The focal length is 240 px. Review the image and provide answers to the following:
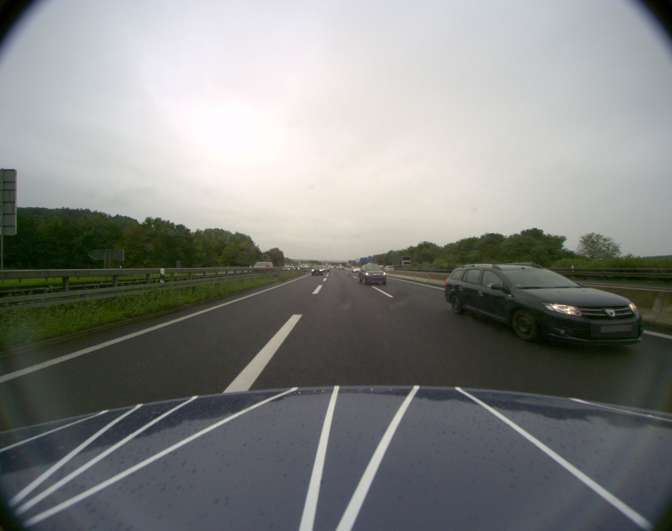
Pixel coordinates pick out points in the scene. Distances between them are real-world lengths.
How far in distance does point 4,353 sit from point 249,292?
39.5 feet

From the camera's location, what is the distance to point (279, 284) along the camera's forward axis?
75.6 feet

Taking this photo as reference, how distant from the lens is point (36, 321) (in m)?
5.36

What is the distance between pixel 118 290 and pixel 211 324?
338 cm

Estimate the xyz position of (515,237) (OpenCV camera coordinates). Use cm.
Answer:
(5108, -871, 6763)

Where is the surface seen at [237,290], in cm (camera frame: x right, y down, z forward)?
(-623, 138, 1469)

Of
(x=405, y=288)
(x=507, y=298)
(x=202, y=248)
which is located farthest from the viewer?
(x=202, y=248)

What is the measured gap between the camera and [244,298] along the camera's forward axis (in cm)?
1284

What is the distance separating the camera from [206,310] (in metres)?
9.55

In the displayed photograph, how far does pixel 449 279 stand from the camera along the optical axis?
26.2 feet

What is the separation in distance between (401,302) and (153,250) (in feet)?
142

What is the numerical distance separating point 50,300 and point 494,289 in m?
10.8

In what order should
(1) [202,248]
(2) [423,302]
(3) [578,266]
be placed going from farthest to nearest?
(1) [202,248]
(3) [578,266]
(2) [423,302]

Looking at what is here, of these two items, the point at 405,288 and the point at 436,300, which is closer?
the point at 436,300

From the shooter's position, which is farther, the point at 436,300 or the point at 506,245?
the point at 506,245

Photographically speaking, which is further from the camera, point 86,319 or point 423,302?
point 423,302

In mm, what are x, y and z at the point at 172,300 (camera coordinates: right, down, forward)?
(-6414, 1277, 9204)

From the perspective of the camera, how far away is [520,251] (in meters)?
63.1

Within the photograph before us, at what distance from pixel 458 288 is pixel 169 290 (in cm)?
1020

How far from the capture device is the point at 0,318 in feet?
15.7

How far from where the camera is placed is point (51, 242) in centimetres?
7657

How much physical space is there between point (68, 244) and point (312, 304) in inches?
4373

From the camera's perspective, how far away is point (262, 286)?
63.7 feet
